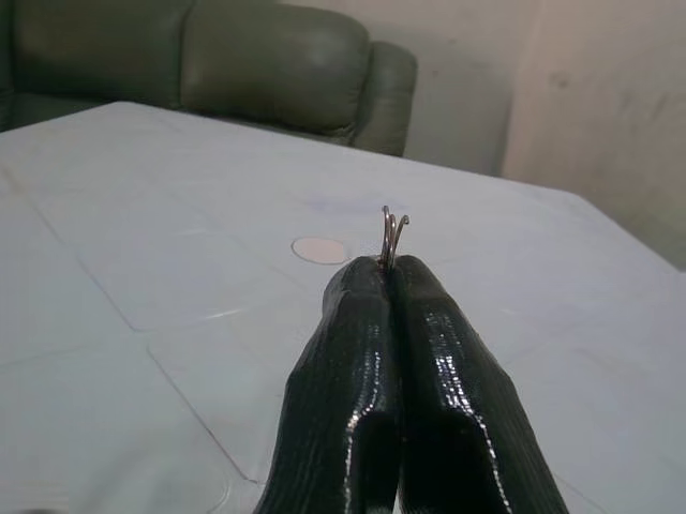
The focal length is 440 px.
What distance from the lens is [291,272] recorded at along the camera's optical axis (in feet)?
1.038

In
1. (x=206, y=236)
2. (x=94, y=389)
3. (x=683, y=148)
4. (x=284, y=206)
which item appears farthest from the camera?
(x=683, y=148)

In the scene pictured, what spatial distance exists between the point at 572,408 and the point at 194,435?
20.0 centimetres

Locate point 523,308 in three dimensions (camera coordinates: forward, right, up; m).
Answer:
(0.333, 0.140, -0.045)

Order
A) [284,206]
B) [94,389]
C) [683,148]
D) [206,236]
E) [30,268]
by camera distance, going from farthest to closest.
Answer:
[683,148] → [284,206] → [206,236] → [30,268] → [94,389]

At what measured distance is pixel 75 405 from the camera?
18.6cm

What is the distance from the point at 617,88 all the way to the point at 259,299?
35.65 inches

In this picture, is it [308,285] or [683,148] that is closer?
[308,285]

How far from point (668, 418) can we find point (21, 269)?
0.393 metres

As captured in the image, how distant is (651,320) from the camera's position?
354 millimetres

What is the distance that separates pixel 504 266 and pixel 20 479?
1.199 feet

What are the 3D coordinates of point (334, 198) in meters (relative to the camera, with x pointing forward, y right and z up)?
(0.478, -0.008, 0.057)

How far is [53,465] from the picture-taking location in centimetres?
16.2

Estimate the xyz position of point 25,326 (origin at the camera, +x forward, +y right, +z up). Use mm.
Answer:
(221, -163, -39)

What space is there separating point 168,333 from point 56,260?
0.106m

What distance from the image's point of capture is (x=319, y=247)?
0.362m

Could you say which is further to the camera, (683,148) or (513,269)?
(683,148)

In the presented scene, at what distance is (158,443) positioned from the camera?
17.7 cm

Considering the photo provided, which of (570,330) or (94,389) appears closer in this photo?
(94,389)

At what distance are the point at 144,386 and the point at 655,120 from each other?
3.038ft

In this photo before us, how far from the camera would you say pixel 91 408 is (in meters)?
0.186

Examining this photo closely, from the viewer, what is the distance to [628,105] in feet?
2.715

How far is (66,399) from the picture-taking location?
188 millimetres
